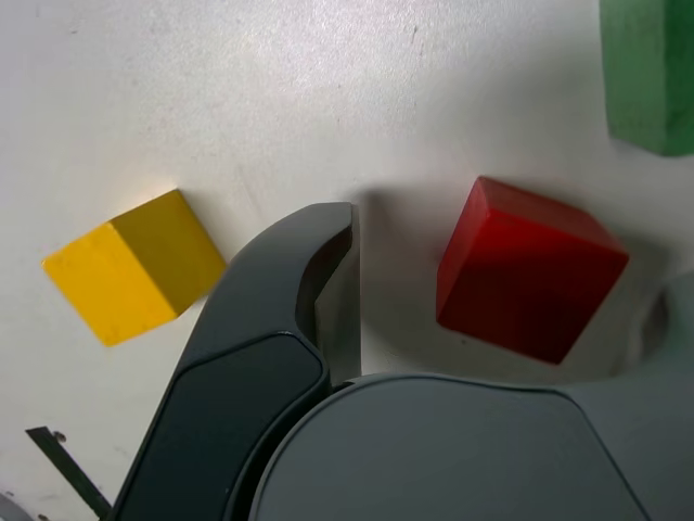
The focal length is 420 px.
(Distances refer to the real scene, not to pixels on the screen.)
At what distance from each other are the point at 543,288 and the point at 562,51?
7.1 centimetres

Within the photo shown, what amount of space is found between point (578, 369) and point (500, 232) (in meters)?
0.094

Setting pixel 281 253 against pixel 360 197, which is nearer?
pixel 281 253

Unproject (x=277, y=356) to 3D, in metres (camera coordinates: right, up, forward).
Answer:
(-0.011, -0.016, 0.072)

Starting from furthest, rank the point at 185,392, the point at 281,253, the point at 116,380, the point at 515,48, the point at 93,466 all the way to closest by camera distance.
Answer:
the point at 93,466 → the point at 116,380 → the point at 515,48 → the point at 281,253 → the point at 185,392

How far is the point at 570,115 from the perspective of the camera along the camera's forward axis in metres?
0.130

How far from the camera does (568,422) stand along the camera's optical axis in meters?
0.056

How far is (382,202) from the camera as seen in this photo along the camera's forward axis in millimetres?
154

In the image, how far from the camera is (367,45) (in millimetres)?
133

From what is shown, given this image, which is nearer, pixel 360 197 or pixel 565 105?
pixel 565 105

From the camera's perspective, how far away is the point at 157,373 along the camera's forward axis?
0.723 ft

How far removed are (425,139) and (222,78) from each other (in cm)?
7.3

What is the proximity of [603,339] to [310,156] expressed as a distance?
0.423 ft

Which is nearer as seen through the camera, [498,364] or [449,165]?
[449,165]

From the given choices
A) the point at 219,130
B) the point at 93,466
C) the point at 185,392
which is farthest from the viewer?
the point at 93,466

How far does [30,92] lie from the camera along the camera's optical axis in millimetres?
165

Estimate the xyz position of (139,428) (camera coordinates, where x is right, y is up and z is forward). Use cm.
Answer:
(-12.0, -9.8, 24.6)

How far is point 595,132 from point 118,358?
0.774 feet

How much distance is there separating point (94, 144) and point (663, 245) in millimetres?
213

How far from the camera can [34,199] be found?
187mm

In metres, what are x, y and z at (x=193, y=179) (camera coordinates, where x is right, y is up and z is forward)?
(-0.059, 0.032, 0.166)

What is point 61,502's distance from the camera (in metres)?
0.296

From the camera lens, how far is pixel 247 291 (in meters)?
0.087
